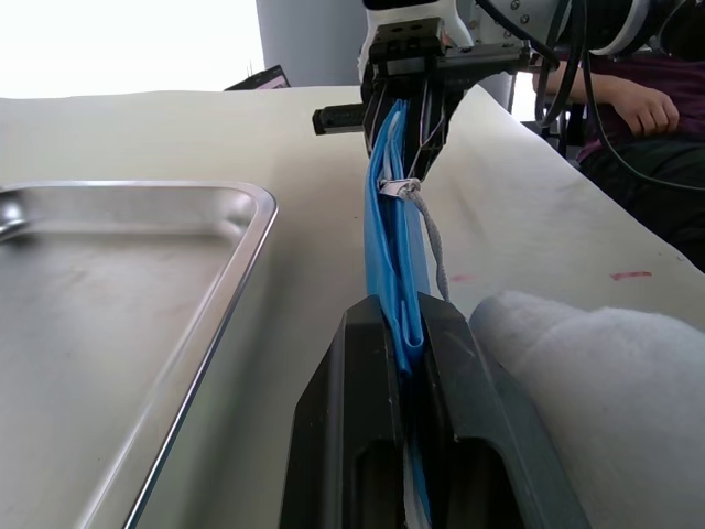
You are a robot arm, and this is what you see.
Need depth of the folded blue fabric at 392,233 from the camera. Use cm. 9.8cm
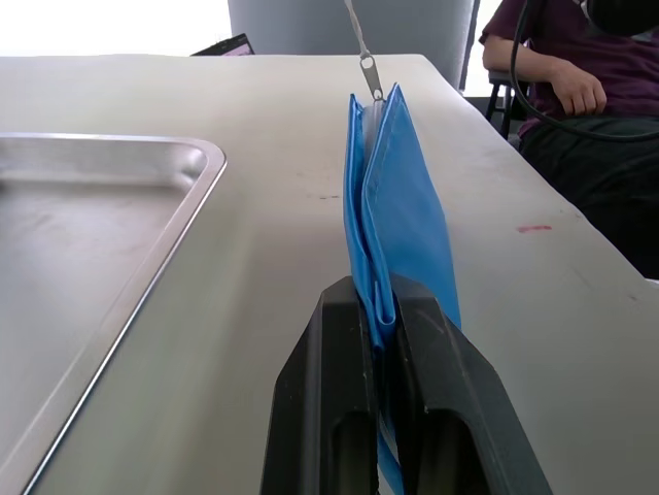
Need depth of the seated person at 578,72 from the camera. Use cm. 88.2cm
